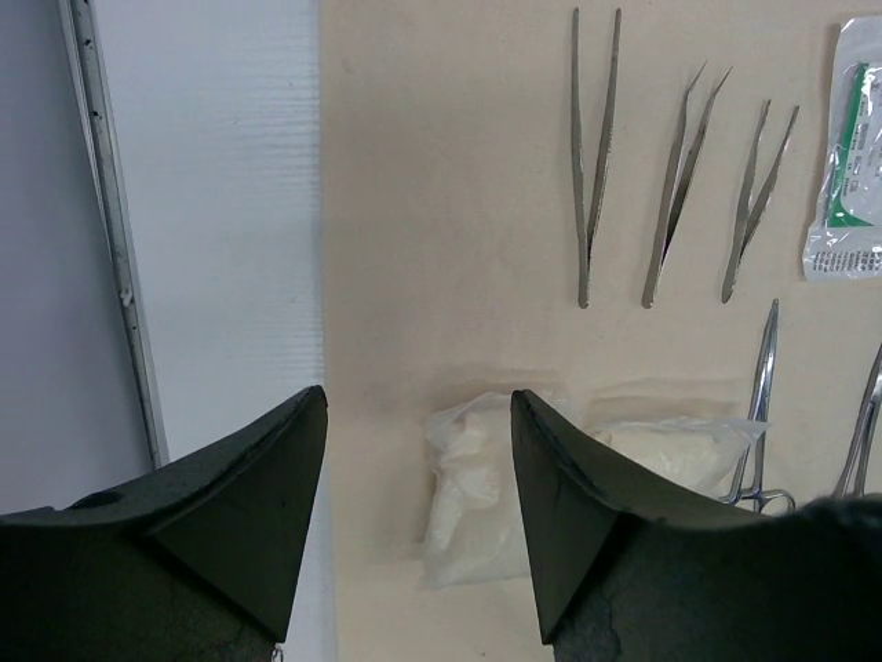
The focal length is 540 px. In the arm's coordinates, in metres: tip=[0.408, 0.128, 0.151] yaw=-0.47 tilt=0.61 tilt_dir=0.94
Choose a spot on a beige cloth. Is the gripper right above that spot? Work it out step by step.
Beige cloth: pixel (448, 182)
Going straight down, the gripper lands at: (403, 297)
Error right in the picture ~ 0.023 m
Error up in the picture ~ 0.056 m
Picture right, in the arm's axes = (cos(yaw), sin(yaw)) = (cos(-0.47), sin(-0.47)) = (0.892, -0.453)
Picture up, in the arm's axes = (-sin(yaw), cos(yaw)) = (0.453, 0.892)
Move = error right * picture right + error up * picture up = 0.023 * (0.892, -0.453) + 0.056 * (0.453, 0.892) = (0.046, 0.040) m
New position = tip + move = (0.408, 0.128) + (0.046, 0.040) = (0.454, 0.168) m
Length of the move = sqrt(0.046**2 + 0.040**2) = 0.061 m
Lined up (within 0.02 m)? 0.061 >= 0.02, so no
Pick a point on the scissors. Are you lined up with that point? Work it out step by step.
Scissors: pixel (761, 497)
Going straight down, the gripper lands at: (403, 297)
Error right in the picture ~ 0.226 m
Error up in the picture ~ -0.134 m
Picture right, in the arm's axes = (cos(yaw), sin(yaw)) = (cos(-0.47), sin(-0.47)) = (0.892, -0.453)
Picture up, in the arm's axes = (-sin(yaw), cos(yaw)) = (0.453, 0.892)
Move = error right * picture right + error up * picture up = 0.226 * (0.892, -0.453) + (-0.134) * (0.453, 0.892) = (0.141, -0.222) m
New position = tip + move = (0.408, 0.128) + (0.141, -0.222) = (0.549, -0.094) m
Length of the move = sqrt(0.141**2 + (-0.222)**2) = 0.263 m
Lined up (within 0.02 m)? 0.263 >= 0.02, so no
